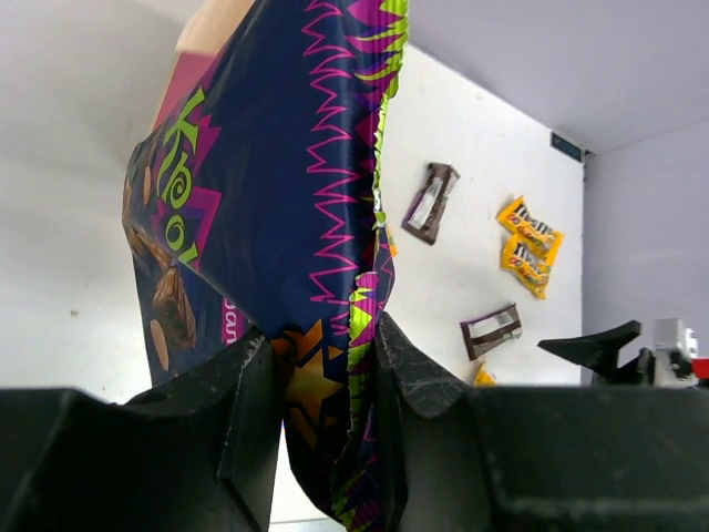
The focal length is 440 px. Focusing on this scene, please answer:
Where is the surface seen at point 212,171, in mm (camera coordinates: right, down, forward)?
(-46, -34, 148)

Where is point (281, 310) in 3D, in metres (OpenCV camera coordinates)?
(-0.017, 0.011, 0.115)

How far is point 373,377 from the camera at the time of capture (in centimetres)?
8.7

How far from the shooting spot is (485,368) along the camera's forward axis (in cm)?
69.8

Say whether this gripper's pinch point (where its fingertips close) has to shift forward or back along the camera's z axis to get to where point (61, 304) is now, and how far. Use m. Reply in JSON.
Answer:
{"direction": "forward", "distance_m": 0.272}

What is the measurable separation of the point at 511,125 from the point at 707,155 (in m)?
0.35

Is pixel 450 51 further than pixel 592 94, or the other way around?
pixel 592 94

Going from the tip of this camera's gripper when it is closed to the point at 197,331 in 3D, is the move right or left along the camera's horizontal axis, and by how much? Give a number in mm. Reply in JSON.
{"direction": "left", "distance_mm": 54}

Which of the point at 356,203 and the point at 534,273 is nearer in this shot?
the point at 356,203

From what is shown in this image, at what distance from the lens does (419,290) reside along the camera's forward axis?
652 millimetres

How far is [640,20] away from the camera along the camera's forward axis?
59.9 centimetres

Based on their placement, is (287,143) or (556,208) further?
(556,208)

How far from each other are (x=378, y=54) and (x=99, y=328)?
1.386 ft

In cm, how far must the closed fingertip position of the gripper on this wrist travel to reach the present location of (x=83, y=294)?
38.2

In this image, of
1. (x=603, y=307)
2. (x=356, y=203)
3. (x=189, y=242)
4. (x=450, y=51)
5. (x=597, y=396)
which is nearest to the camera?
(x=597, y=396)

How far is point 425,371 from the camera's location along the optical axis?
0.09 metres

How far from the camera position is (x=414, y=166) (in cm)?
67.2

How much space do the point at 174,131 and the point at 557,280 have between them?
809 millimetres

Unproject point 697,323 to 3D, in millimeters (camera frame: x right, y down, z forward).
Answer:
(607, 91, 743)

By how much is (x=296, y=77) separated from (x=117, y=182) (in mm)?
405

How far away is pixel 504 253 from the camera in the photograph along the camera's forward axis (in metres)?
0.75

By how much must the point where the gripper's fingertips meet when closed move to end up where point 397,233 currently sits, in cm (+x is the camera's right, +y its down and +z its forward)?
(8.0, -7.1, 49.2)

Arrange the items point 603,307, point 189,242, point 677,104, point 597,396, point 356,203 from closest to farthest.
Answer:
point 597,396 < point 356,203 < point 189,242 < point 677,104 < point 603,307

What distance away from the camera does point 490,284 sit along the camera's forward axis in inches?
28.83

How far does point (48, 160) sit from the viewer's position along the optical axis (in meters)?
0.43

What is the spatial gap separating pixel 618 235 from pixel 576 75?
347 millimetres

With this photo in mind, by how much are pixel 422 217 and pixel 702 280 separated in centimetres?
52.5
